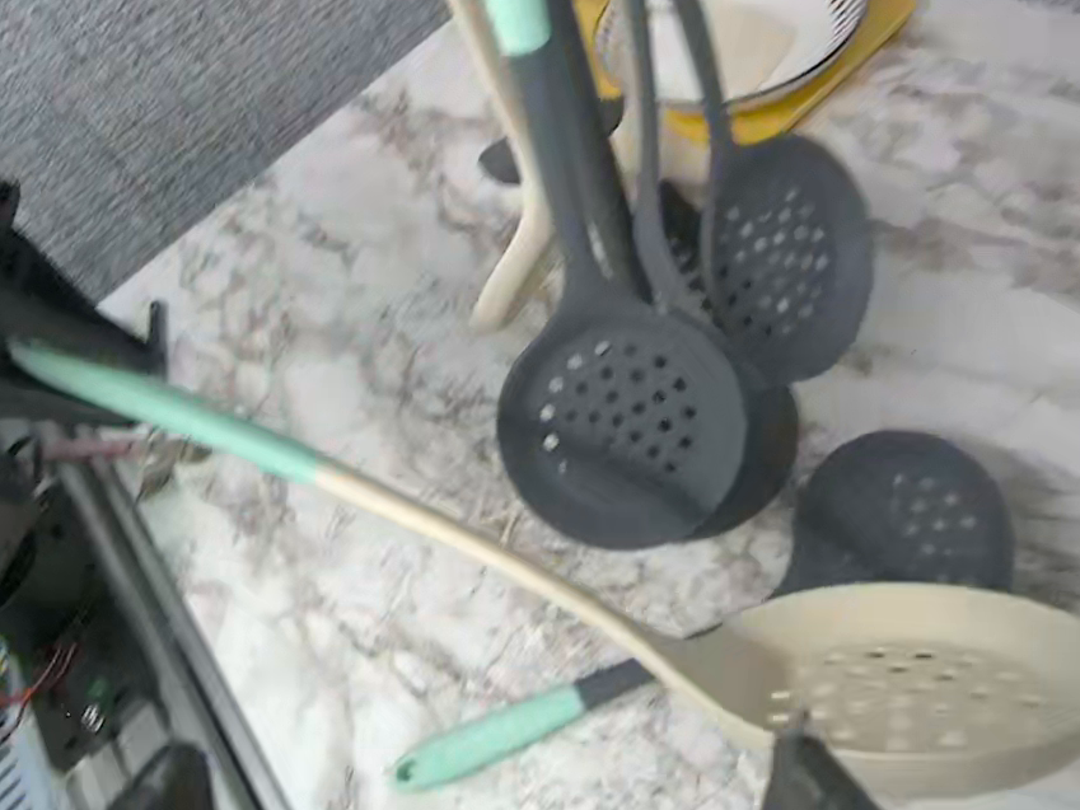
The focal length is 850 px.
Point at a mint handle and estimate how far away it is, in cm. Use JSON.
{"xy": [514, 726], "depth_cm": 43.5}
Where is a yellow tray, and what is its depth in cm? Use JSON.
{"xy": [888, 17], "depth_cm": 65.7}
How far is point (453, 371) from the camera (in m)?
0.599
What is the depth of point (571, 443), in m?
0.361
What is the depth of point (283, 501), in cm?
57.9
